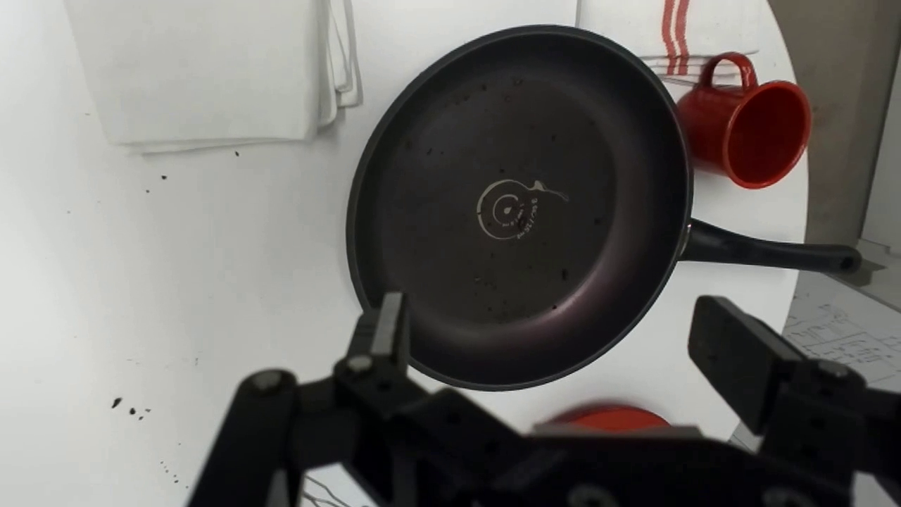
Query: What width must the gripper clear to close on the red mug?
A. 11.1 centimeters
B. 23.1 centimeters
C. 47.9 centimeters
Result: A
Query: What's the range from the camera to the red mug?
A. 94.1 centimeters
B. 67.2 centimeters
C. 131.8 centimeters
D. 48.0 centimeters
Result: D
Query: Which of the two, the folded white towel at x=205, y=70 or the red-striped towel at x=676, y=35, is further from the camera?
A. the red-striped towel
B. the folded white towel
Result: A
